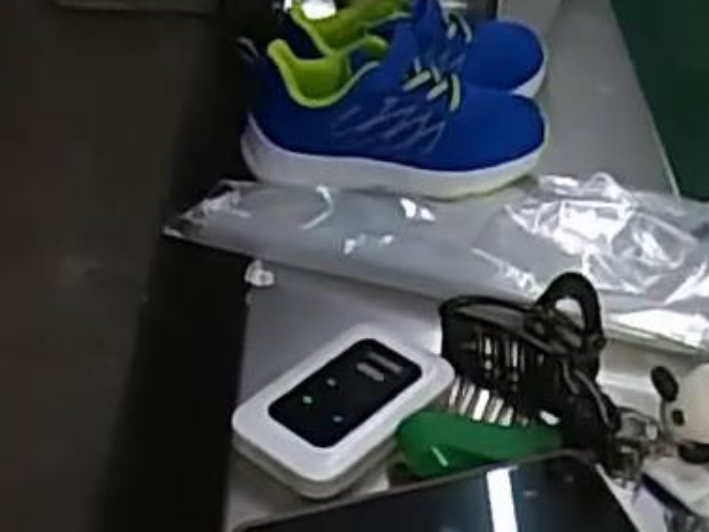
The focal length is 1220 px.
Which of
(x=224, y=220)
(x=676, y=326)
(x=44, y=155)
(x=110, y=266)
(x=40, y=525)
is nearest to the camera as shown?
(x=676, y=326)

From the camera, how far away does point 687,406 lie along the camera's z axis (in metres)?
0.527

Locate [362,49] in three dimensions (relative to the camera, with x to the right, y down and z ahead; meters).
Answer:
(0.004, -0.120, 0.685)

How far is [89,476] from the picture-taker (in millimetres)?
1447

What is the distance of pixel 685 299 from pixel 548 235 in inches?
3.39

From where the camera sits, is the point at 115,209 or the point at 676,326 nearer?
the point at 676,326

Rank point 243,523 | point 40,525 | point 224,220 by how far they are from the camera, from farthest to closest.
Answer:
1. point 40,525
2. point 224,220
3. point 243,523

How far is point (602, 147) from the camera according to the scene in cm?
76.0

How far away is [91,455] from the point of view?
1.473 metres

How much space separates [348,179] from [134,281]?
1.074 metres

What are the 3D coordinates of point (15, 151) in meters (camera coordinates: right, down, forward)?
(-0.565, -0.191, 2.042)

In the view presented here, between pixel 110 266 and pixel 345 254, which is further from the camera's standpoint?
pixel 110 266

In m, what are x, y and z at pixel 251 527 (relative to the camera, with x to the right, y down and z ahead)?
(-0.042, 0.106, 0.487)

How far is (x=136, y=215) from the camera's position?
182.1 cm

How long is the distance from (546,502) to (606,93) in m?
0.367

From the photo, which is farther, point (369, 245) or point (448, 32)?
point (448, 32)

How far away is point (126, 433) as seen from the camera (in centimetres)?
148.4

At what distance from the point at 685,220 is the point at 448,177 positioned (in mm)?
129

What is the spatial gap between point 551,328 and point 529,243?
3.79 inches

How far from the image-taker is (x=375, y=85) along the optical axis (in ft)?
2.172

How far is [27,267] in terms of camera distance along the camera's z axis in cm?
183.5

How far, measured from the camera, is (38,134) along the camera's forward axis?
2075 mm

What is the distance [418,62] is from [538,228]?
11.5 cm
